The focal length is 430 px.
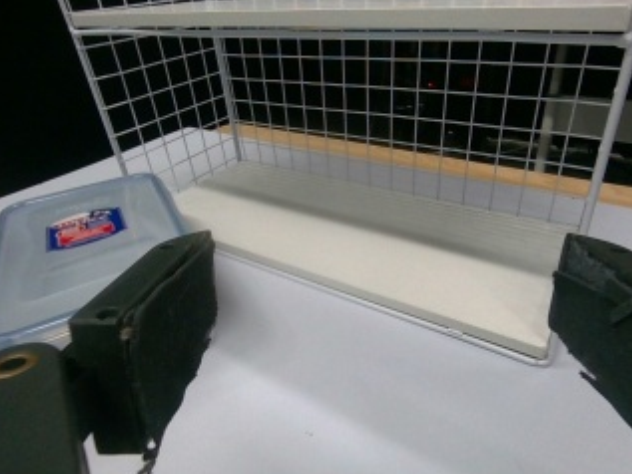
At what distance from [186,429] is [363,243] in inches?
7.77

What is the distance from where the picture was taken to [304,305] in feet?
1.08

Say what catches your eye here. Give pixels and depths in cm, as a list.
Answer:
- container [68, 253]: 29.7 cm

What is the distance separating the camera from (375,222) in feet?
1.31

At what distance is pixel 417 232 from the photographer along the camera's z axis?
0.38 metres

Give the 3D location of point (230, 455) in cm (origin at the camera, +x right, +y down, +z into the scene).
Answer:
(-4.5, 11.6, 23.3)

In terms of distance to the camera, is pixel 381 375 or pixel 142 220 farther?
pixel 142 220

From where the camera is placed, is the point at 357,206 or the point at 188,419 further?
the point at 357,206

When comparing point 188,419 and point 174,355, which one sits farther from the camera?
point 188,419

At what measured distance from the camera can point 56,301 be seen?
0.831 feet

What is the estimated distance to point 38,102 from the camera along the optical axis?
0.77 m

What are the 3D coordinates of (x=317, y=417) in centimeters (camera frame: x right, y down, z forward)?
(0.1, 10.3, 24.7)

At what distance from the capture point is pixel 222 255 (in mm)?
400

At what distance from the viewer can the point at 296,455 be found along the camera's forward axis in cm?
22.9

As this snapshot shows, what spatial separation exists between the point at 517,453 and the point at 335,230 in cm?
23.1

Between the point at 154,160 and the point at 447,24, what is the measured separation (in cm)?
50.5

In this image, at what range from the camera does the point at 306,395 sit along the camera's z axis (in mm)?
260
